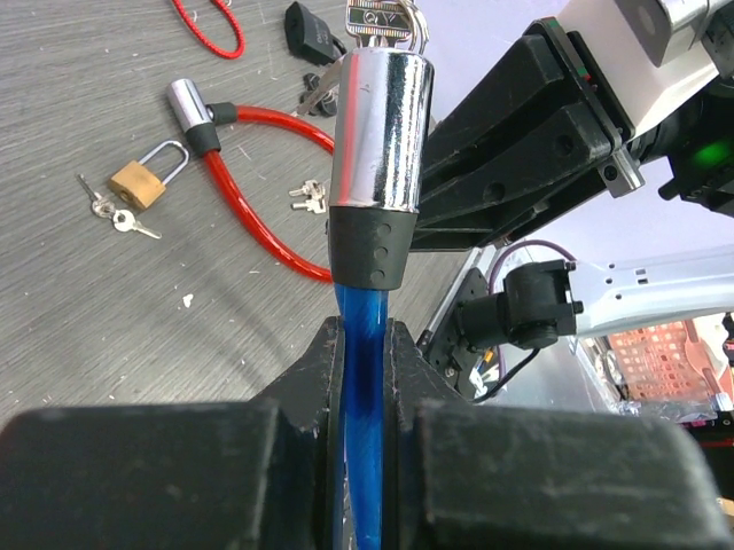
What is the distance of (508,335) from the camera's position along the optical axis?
514 millimetres

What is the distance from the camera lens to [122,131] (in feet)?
1.084

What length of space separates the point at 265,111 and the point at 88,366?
272 mm

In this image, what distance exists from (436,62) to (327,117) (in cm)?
28.9

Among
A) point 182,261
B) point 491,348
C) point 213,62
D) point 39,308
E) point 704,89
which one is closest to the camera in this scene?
point 704,89

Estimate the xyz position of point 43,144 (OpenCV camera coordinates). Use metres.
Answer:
(-0.211, -0.086, 0.289)

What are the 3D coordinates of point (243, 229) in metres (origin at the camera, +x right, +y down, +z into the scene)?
(-0.105, -0.041, 0.383)

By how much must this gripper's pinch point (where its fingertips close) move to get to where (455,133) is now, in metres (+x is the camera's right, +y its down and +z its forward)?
(0.040, -0.079, 0.044)

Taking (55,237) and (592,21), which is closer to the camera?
(592,21)

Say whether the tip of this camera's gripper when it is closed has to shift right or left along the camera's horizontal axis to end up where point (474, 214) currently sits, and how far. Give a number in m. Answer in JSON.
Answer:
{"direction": "right", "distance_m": 0.055}

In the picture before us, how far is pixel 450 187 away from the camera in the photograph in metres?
0.195

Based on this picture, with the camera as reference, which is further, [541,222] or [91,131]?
[91,131]

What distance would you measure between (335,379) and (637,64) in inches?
6.13

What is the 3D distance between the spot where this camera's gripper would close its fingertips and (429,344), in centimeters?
38.2

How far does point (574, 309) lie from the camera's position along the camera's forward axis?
0.455m

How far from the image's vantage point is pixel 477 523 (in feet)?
0.108

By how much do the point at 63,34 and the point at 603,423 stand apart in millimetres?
415

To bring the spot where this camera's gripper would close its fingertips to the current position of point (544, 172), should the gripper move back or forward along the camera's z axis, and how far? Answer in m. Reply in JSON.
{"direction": "forward", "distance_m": 0.025}

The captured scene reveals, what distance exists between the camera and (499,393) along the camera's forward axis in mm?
603

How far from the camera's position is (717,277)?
414 mm

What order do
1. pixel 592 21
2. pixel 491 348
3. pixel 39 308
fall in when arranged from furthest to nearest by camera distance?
pixel 491 348 > pixel 39 308 > pixel 592 21

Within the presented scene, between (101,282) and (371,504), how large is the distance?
0.815 ft

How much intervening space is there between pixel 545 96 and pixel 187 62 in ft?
1.100

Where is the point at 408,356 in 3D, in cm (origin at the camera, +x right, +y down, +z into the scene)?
(1.0, 1.9, 10.7)

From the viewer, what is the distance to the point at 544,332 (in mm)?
472

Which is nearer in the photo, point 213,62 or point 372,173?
point 372,173

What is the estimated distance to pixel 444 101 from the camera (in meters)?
0.728
